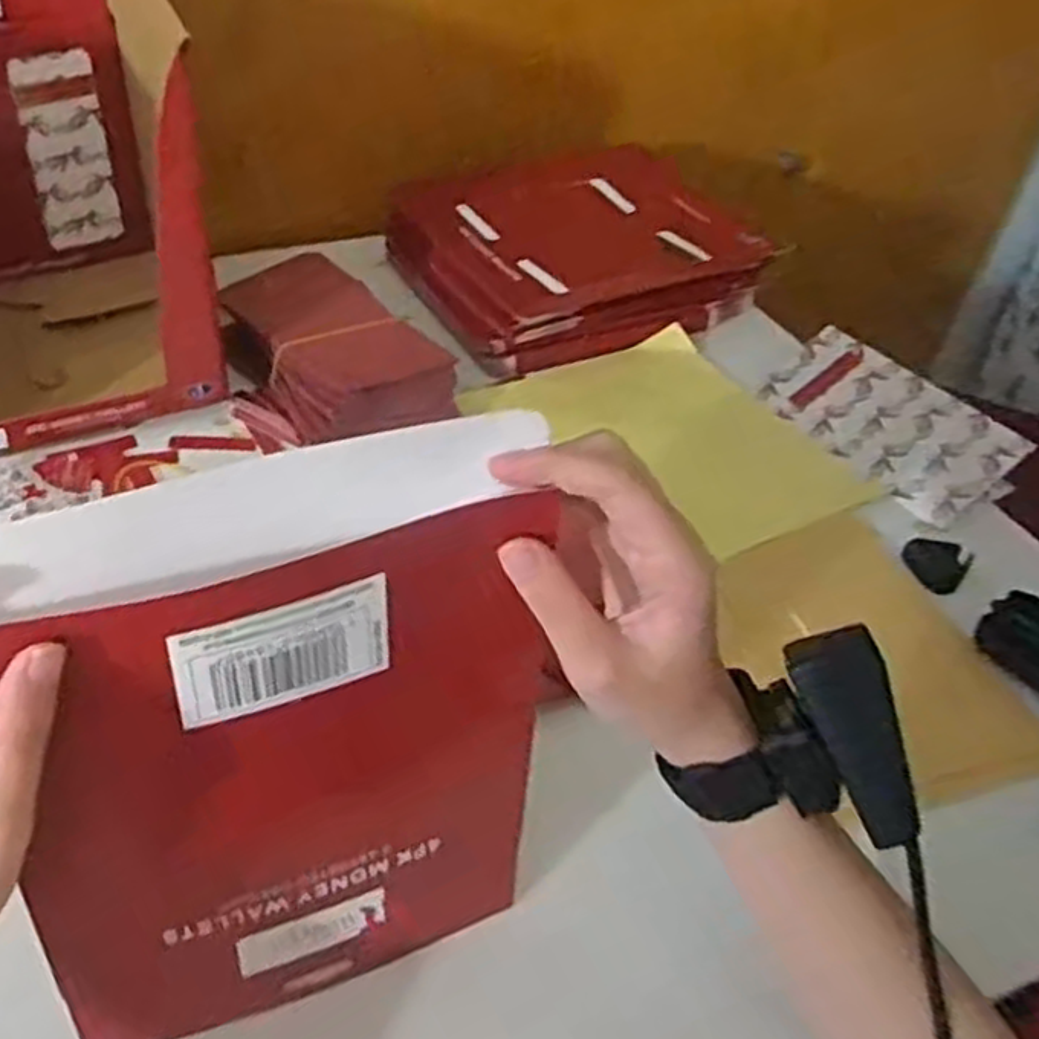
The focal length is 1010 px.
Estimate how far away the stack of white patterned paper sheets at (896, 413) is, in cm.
73.0
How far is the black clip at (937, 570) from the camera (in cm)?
64.9
